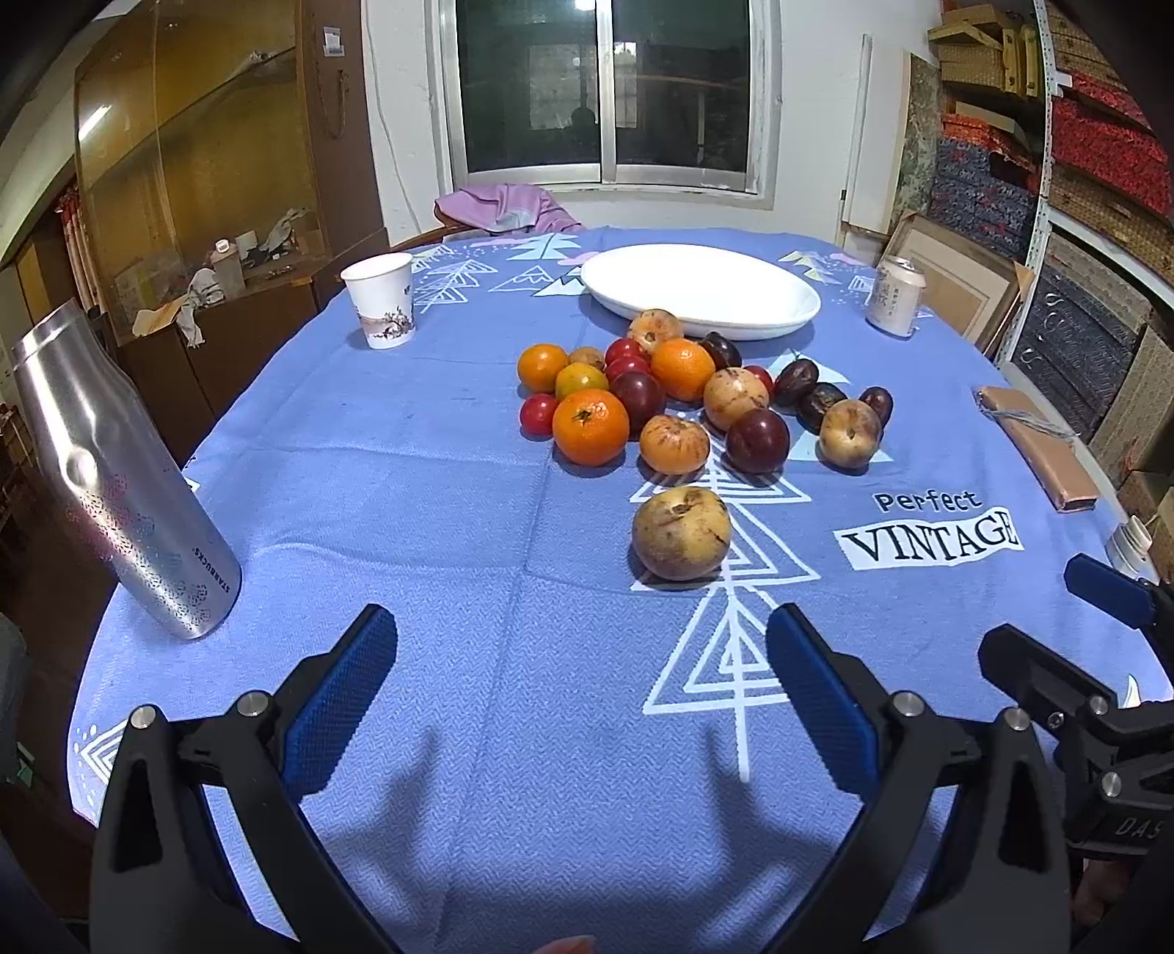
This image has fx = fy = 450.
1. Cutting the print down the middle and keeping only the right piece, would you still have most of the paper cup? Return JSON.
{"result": "no"}
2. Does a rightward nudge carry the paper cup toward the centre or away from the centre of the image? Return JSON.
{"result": "toward the centre"}
